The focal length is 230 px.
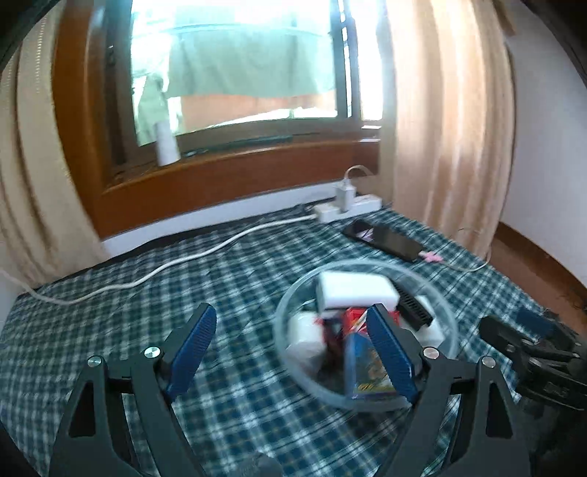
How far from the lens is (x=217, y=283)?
35.1cm

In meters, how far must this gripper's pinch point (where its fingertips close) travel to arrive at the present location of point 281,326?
0.124

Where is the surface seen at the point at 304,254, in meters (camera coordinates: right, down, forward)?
(0.027, 0.016, 0.408)

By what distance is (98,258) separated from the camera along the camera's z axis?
0.402 meters

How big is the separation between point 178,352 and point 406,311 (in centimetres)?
22.8

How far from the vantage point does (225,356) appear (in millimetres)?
235

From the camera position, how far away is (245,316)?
0.292m

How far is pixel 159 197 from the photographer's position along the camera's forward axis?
441mm

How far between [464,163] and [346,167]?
556 millimetres

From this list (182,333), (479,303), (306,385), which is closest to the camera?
(182,333)

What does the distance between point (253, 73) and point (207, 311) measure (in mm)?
649

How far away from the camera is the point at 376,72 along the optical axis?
0.590m

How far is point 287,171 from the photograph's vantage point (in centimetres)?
54.3

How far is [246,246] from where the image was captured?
1.455ft

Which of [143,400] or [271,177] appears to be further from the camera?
[271,177]

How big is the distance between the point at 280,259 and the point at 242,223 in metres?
0.182

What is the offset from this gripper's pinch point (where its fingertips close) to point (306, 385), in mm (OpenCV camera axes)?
(16, 93, 46)

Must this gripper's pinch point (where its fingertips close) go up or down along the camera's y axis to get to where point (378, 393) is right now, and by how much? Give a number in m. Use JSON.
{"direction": "down", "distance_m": 0.087}

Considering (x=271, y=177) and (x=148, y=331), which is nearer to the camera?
(x=148, y=331)

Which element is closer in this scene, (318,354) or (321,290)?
(318,354)

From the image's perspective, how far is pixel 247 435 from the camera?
156mm

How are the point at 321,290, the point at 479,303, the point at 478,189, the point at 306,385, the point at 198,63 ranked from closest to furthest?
1. the point at 306,385
2. the point at 321,290
3. the point at 479,303
4. the point at 198,63
5. the point at 478,189

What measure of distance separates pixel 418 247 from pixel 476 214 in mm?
944

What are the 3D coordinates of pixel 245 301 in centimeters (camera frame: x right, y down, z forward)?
(-6.5, 8.2, 31.8)

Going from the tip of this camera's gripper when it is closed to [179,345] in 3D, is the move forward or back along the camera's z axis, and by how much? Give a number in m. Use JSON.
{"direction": "back", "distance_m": 0.057}

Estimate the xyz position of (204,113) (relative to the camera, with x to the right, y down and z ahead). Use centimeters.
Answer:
(-22.7, -35.2, 49.5)

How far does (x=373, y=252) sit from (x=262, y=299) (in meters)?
0.221
